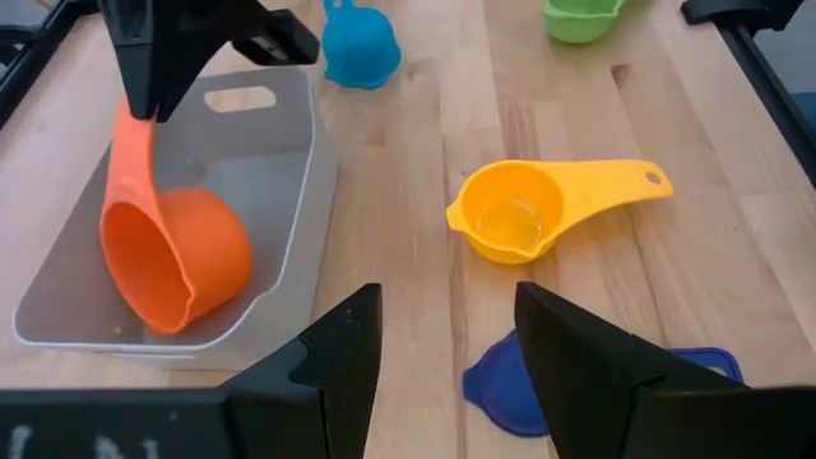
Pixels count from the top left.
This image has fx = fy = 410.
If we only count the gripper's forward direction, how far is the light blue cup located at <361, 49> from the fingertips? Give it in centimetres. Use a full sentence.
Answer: The remaining forward travel before the fingers are even with the light blue cup located at <361, 49> is 29.0 cm.
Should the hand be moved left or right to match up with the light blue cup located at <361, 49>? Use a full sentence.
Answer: To reach the light blue cup located at <361, 49>, the hand has to go left.
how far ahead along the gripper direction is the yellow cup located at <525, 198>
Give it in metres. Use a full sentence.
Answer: The approach-axis offset between the TCP and the yellow cup located at <525, 198> is 0.166 m.
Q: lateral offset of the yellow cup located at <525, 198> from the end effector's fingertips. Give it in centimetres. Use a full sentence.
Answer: The sideways correction needed to align the end effector with the yellow cup located at <525, 198> is 6.4 cm to the right.
